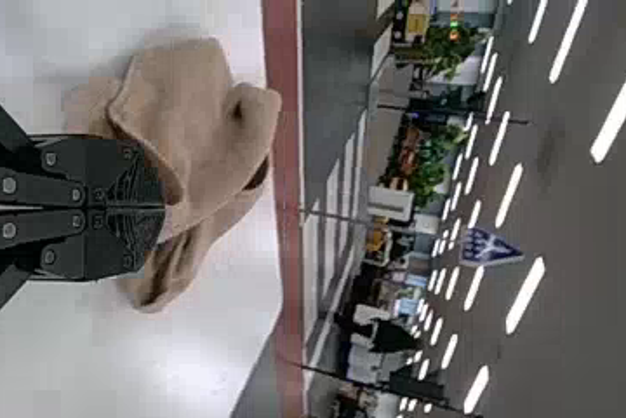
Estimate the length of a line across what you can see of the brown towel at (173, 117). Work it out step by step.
Actual size ≈ 22.1 cm
Edges: (149, 49), (217, 237)
Size in the image = √((217 − 149)² + (237 − 49)²) = 200 px
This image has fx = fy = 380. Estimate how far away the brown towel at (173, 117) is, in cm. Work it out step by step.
Depth = focal length × actual size ÷ size in the image = 380 × 22.1 ÷ 200 = 42.0 cm
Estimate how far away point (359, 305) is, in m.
8.13
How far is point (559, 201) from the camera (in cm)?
445.7
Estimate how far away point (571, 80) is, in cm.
483.2
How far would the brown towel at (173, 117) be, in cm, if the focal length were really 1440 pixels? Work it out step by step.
Depth = focal length × actual size ÷ size in the image = 1440 × 22.1 ÷ 200 = 159.1 cm
